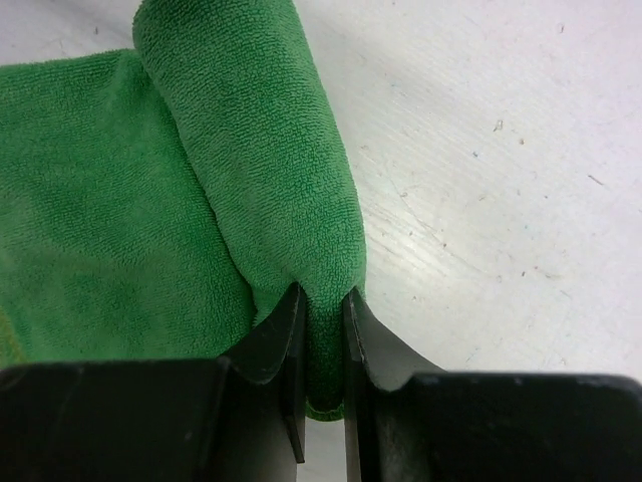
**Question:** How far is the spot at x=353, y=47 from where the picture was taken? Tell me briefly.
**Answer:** Roughly 7.4 in.

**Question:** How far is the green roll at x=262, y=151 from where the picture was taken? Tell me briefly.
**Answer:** Roughly 5.1 in.

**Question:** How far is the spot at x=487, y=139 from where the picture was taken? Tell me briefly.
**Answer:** Roughly 7.9 in.

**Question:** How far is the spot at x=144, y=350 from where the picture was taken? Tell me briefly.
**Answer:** Roughly 6.3 in.

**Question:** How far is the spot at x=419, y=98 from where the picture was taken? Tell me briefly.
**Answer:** Roughly 7.6 in.

